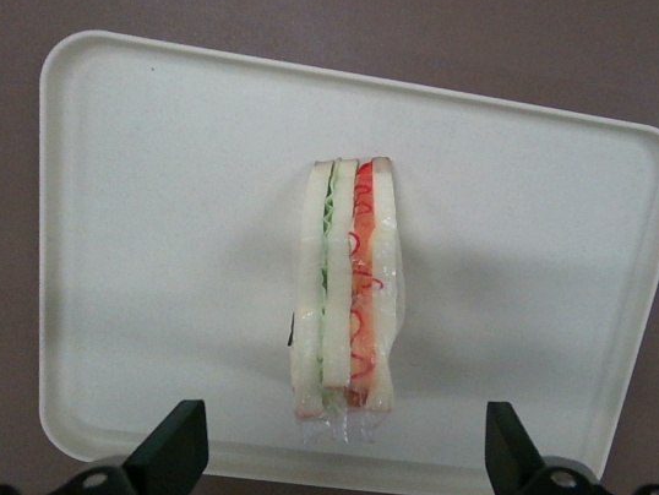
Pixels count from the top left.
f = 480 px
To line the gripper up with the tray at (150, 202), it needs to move thirteen centimetres left.
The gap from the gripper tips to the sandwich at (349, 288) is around seven centimetres.
